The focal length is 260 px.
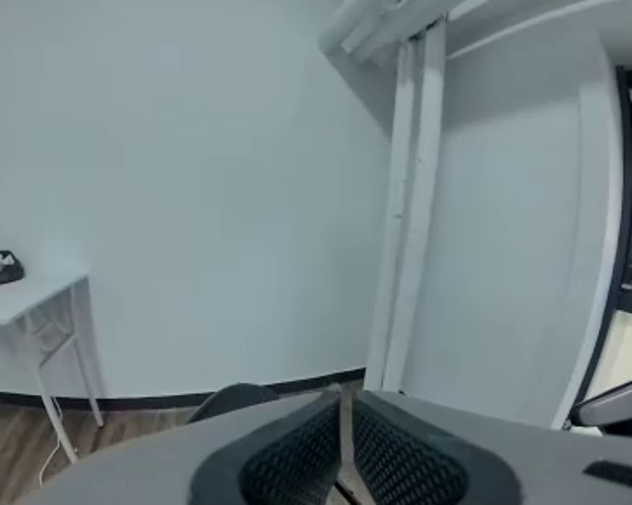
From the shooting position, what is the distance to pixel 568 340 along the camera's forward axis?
2.013 feet

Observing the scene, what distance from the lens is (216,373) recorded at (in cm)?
133.6

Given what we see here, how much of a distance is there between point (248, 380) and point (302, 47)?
6.117 ft

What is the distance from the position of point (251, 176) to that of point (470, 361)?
1.345 metres

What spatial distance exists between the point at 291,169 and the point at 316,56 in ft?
2.181

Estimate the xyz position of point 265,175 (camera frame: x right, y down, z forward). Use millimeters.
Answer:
(-253, -384, 1287)

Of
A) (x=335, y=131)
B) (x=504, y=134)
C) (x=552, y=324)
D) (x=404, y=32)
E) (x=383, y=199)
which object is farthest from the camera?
(x=383, y=199)

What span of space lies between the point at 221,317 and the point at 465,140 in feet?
4.815

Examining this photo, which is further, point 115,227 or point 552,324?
point 115,227

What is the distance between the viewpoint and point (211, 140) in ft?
3.850

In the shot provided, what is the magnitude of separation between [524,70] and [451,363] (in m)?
1.332

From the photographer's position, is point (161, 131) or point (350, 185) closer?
point (161, 131)

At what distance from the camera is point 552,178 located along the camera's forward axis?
68.7 centimetres

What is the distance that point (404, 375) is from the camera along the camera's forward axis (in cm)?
137.2

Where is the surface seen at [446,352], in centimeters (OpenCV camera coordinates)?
(62.6, 48.6, 112.1)

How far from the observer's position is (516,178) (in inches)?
32.44

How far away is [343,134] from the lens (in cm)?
140.1

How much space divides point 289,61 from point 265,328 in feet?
4.684

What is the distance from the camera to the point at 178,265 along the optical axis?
1.206 metres

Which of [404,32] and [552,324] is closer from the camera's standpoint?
[552,324]

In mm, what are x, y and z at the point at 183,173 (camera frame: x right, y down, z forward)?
(-615, -367, 1155)

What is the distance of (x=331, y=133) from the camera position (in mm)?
1376

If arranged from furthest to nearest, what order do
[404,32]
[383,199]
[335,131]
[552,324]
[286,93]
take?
[383,199], [335,131], [286,93], [404,32], [552,324]
